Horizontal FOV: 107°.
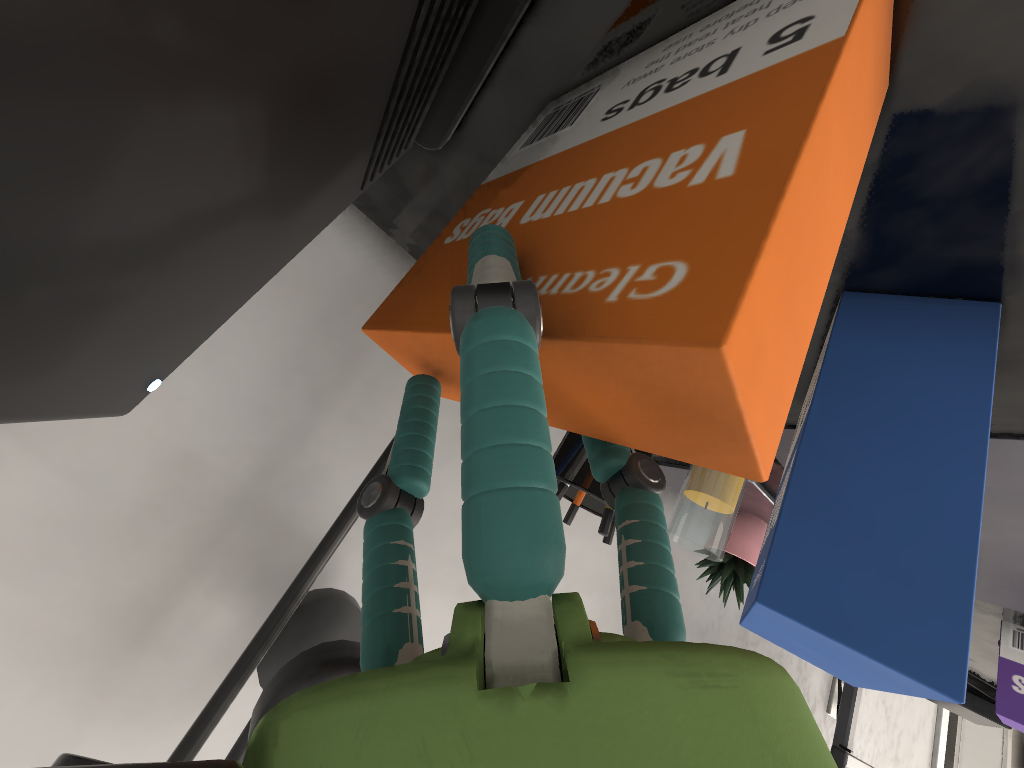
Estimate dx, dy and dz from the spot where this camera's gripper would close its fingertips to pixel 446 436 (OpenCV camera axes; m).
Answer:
(-0.079, 0.074, 0.345)

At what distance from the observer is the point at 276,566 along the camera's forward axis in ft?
1.253

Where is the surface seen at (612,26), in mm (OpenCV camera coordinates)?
(45, -162, 172)

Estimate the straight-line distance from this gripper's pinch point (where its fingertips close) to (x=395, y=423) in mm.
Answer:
346

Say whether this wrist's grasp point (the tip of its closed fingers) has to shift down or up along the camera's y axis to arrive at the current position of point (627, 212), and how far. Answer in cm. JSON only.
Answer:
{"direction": "up", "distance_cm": 3.5}

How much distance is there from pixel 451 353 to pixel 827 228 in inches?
4.28

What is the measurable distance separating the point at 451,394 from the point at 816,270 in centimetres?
13.1

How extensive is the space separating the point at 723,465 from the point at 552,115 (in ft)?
0.621

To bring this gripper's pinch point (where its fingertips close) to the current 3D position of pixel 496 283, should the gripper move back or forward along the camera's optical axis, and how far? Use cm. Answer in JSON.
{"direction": "back", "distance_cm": 6.2}

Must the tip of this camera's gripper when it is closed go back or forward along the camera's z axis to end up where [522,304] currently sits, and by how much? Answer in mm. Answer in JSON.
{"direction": "back", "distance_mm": 65}

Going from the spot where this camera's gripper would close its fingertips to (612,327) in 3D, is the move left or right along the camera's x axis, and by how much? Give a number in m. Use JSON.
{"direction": "right", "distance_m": 0.023}

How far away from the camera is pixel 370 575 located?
0.314 ft

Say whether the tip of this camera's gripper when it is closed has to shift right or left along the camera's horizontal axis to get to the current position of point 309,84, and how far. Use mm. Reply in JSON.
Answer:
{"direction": "left", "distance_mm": 56}

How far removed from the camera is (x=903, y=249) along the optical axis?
186 mm

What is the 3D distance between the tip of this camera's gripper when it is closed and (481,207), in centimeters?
7.7

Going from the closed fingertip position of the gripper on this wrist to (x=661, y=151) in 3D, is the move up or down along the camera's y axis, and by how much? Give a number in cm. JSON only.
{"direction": "up", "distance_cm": 5.6}

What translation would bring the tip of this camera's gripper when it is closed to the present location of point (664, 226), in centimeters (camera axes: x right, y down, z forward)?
(3.7, -2.6, -4.9)

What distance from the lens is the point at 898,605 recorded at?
14.2 cm

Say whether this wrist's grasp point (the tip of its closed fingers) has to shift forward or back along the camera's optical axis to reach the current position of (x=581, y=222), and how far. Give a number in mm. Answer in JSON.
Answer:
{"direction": "back", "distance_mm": 26}

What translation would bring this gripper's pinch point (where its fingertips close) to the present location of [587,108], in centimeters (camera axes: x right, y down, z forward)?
(3.7, -11.3, 3.5)
